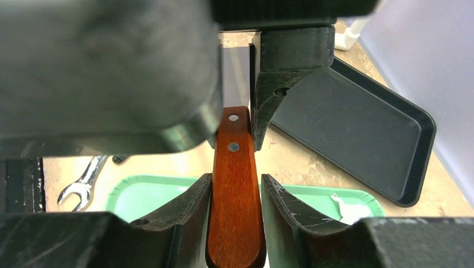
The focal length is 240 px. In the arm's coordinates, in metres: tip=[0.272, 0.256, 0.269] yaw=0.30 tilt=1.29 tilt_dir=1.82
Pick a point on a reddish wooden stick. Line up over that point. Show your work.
Reddish wooden stick: pixel (236, 239)
Going straight down, the gripper lands at: (238, 180)
Error right in the picture ≈ -0.006 m
Error up in the picture ≈ -0.036 m
Picture right, in the arm's axes = (cos(yaw), sin(yaw)) = (cos(0.30), sin(0.30)) = (0.955, 0.296)
Picture up, in the arm's axes = (-sin(yaw), cos(yaw)) = (-0.296, 0.955)
Move = error right × picture right + error up × picture up = -0.006 × (0.955, 0.296) + (-0.036) × (-0.296, 0.955) = (0.005, -0.036) m
Goal = tip + move = (0.272, 0.256) + (0.005, -0.036) = (0.277, 0.220) m
Length of the move = √(0.005² + (-0.036)²) = 0.036 m
Lined up already (within 0.02 m)? 0.036 ≥ 0.02, so no
